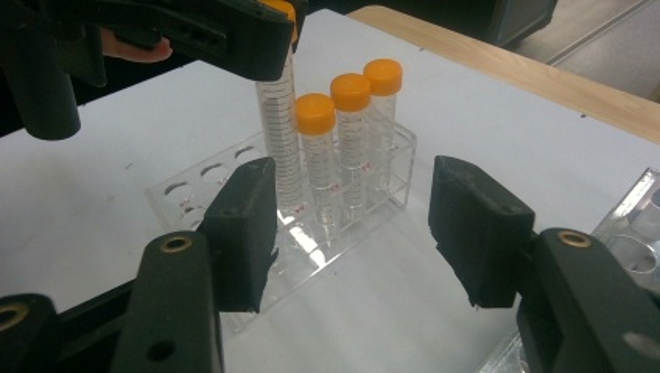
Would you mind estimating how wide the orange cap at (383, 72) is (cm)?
1.7 centimeters.
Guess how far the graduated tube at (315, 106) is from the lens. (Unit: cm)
16.1 centimeters.
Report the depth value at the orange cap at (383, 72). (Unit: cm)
17.8 centimeters.
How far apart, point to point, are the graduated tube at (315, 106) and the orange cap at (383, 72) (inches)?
1.8 inches.
